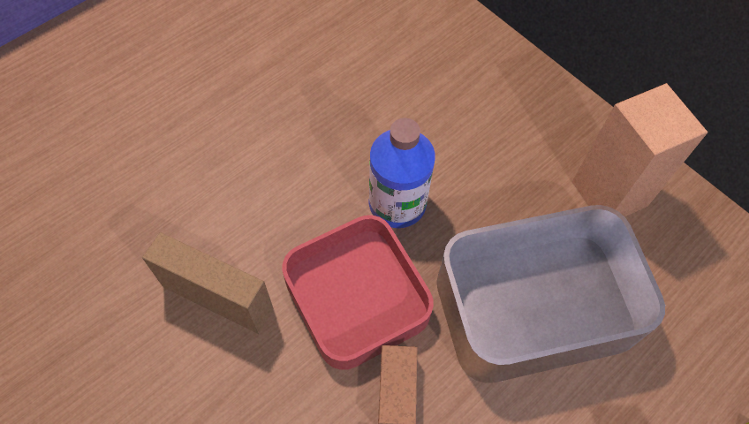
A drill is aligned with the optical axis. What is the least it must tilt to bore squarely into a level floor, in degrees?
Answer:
Approximately 28°.
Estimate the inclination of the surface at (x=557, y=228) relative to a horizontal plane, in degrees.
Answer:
Approximately 90°.
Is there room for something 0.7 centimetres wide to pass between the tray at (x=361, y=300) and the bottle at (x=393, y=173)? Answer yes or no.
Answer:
Yes.
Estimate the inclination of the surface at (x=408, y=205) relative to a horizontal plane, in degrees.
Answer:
Approximately 90°.
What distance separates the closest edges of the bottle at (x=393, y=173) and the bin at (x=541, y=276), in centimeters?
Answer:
Approximately 6.1 centimetres.
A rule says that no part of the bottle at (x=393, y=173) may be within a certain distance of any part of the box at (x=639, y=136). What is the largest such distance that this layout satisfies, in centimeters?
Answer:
Approximately 18.1 centimetres.
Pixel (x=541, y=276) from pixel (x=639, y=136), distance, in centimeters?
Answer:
Approximately 18.9 centimetres.
